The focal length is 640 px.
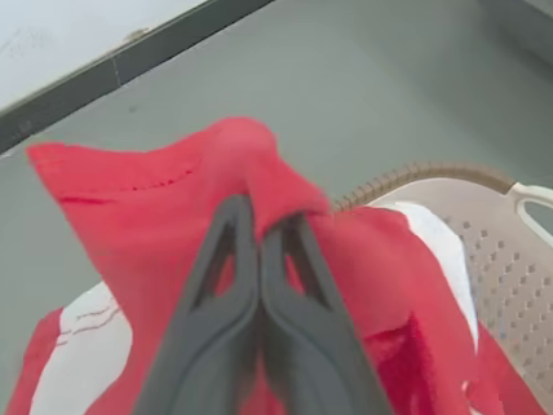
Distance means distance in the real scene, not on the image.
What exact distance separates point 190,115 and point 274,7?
0.606 ft

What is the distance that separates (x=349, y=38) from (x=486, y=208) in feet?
1.116

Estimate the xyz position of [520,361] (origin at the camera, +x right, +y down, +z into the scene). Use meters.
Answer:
(0.173, 0.109, 0.476)

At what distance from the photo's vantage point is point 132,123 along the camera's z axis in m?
0.646

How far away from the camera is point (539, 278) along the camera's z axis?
0.425 metres

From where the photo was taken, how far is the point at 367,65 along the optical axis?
68.0cm

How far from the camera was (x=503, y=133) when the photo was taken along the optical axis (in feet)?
2.054

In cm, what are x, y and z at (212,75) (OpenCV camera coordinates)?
(-7.0, -14.1, 67.7)

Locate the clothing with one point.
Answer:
(168,234)

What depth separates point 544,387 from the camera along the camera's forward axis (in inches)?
18.19

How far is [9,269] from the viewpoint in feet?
1.844

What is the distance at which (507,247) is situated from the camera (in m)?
0.433

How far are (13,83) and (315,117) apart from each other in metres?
0.292

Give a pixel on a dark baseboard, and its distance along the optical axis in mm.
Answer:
(89, 78), 642 mm

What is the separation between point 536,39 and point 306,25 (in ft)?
0.815

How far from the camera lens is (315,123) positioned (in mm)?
640
